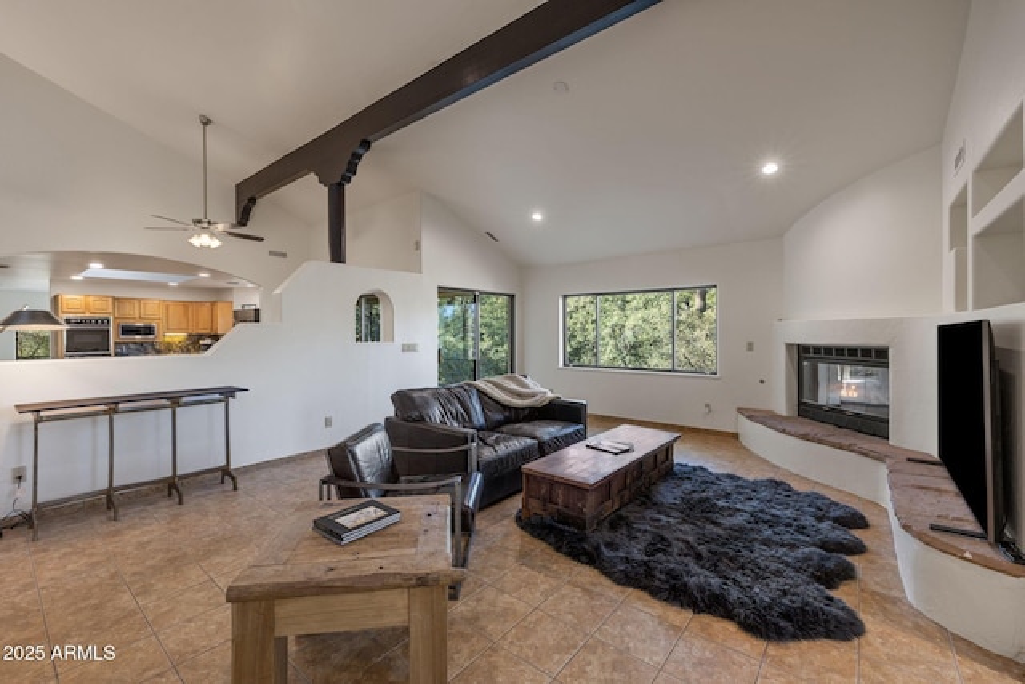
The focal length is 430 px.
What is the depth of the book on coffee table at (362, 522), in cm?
166.3
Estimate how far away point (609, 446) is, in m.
3.52
